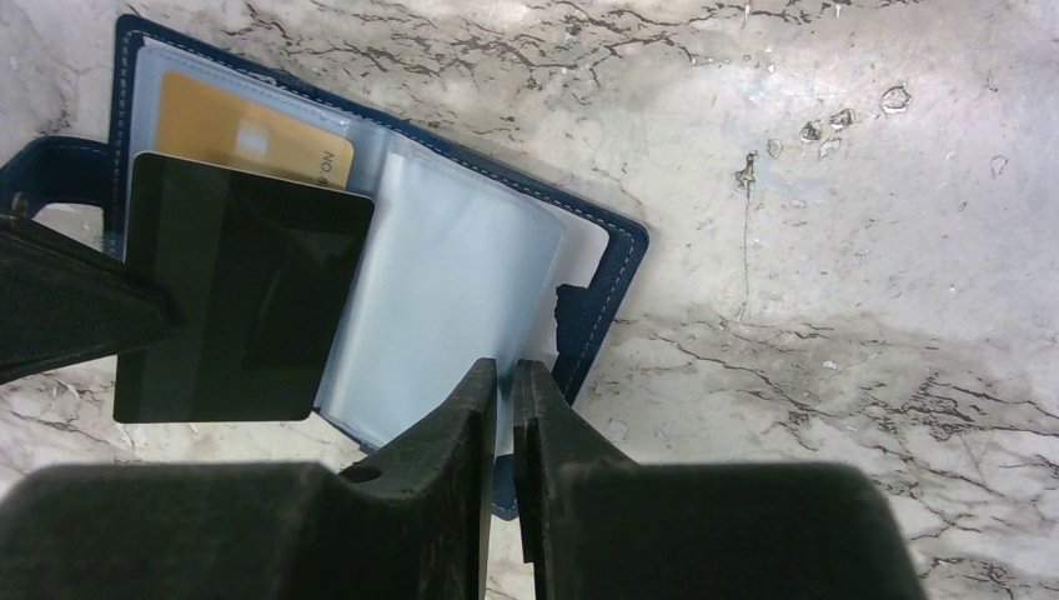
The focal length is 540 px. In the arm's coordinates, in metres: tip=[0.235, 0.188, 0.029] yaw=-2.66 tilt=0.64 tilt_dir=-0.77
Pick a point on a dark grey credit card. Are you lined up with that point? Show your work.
Dark grey credit card: at (244, 240)
Spot straight below the gripper: (516, 358)
Error right in the picture ~ -0.067 m
Error up in the picture ~ 0.035 m
Picture right, in the arm's axes = (cos(yaw), sin(yaw)) = (cos(-2.66), sin(-2.66)) = (-0.886, -0.463)
Picture up, in the arm's axes = (-sin(yaw), cos(yaw)) = (0.463, -0.886)
Move = error right * picture right + error up * picture up = -0.067 * (-0.886, -0.463) + 0.035 * (0.463, -0.886) = (0.076, 0.000) m
Goal = tip + move = (0.235, 0.188) + (0.076, 0.000) = (0.311, 0.188) m
Length of the move = sqrt(0.076**2 + 0.000**2) = 0.076 m
Lined up (within 0.02 m)? 0.076 >= 0.02, so no
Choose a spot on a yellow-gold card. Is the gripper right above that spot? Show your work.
Yellow-gold card: at (219, 130)
Spot straight below the gripper: (516, 358)
Error right in the picture ~ -0.082 m
Error up in the picture ~ 0.064 m
Picture right, in the arm's axes = (cos(yaw), sin(yaw)) = (cos(-2.66), sin(-2.66)) = (-0.886, -0.463)
Picture up, in the arm's axes = (-sin(yaw), cos(yaw)) = (0.463, -0.886)
Move = error right * picture right + error up * picture up = -0.082 * (-0.886, -0.463) + 0.064 * (0.463, -0.886) = (0.102, -0.019) m
Goal = tip + move = (0.235, 0.188) + (0.102, -0.019) = (0.337, 0.169) m
Length of the move = sqrt(0.102**2 + (-0.019)**2) = 0.104 m
Lined up (within 0.02 m)? 0.104 >= 0.02, so no
